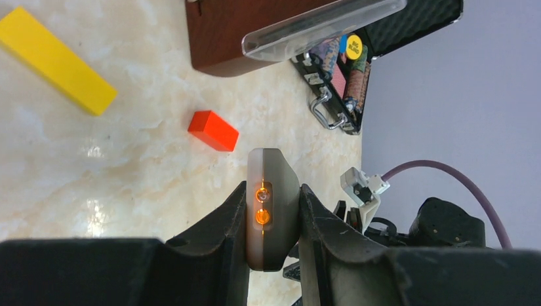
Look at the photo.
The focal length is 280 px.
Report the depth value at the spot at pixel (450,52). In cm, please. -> 71.0 centimeters
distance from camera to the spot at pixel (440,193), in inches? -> 29.1 inches
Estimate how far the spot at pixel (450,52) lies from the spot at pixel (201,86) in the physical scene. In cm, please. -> 69.0 centimeters
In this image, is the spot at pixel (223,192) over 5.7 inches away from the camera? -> yes
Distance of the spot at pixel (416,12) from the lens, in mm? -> 621 millimeters
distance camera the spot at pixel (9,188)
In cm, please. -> 18.5 centimeters
